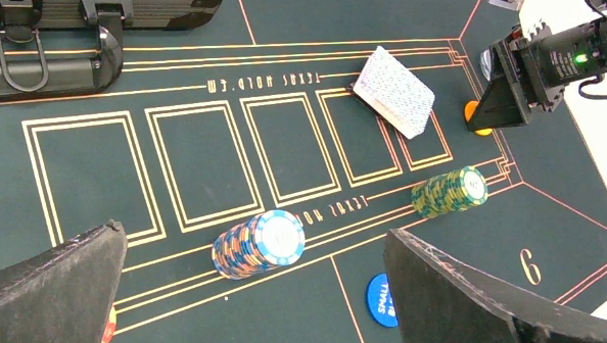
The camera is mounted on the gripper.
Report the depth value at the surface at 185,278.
32.9 centimeters

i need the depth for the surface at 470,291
9.3 centimeters

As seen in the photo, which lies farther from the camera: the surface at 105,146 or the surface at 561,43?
the surface at 561,43

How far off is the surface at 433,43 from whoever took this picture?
61.4 centimeters

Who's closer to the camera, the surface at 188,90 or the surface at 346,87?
the surface at 188,90

